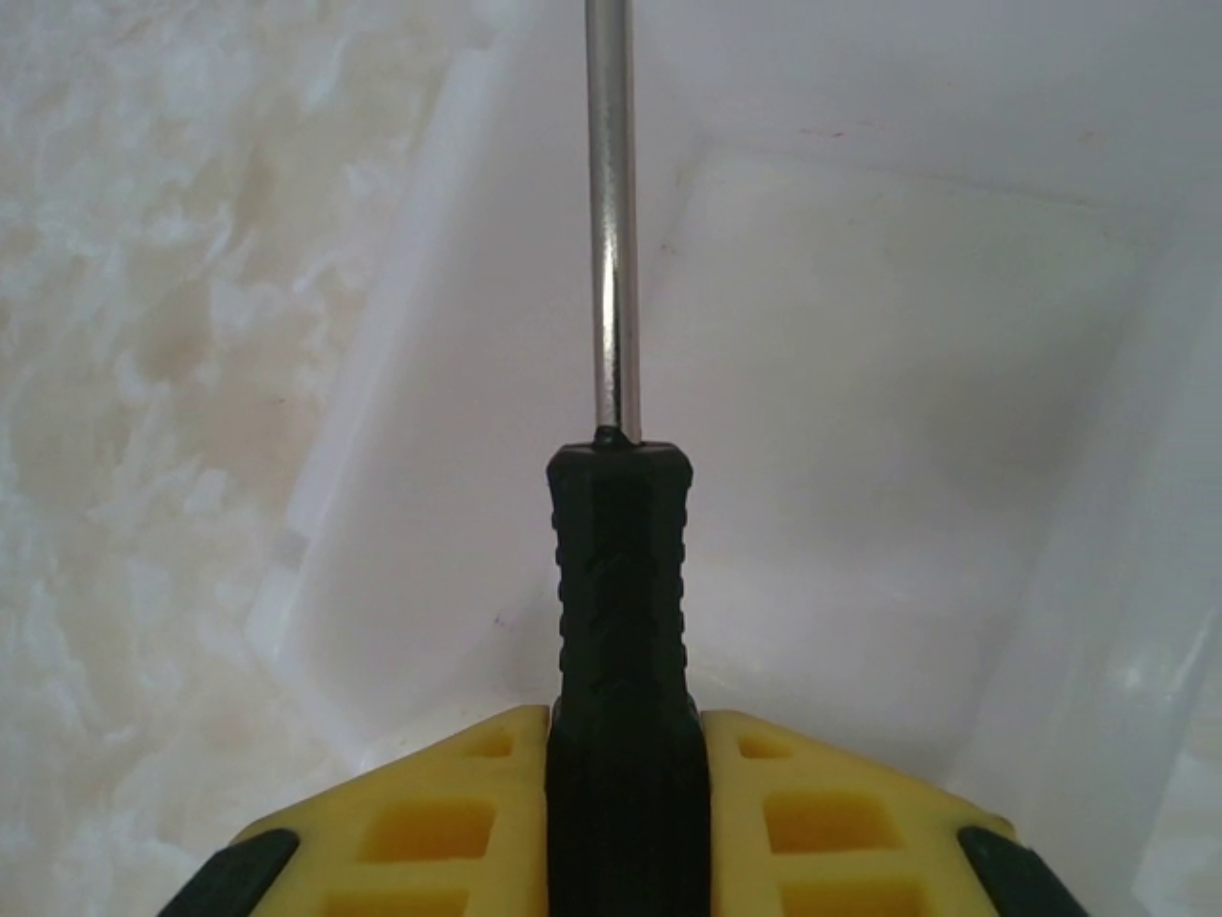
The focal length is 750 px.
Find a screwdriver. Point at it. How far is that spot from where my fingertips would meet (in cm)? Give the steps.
Where the fingertips would meet: at (616, 750), depth ≈ 9.3 cm
Screwdriver: at (631, 831), depth ≈ 7.5 cm
Ahead = object depth - fingertip depth = 7.5 - 9.3 = -1.8 cm
Right of the fingertips ≈ 0.1 cm
Down from the fingertips ≈ 0.1 cm
Straight-line distance = √(ahead² + right² + down²) = √((-1.8)² + 0.1² + 0.1²) = 1.8 cm
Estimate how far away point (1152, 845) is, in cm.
13.5
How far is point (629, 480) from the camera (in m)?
0.079
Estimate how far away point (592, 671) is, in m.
0.077
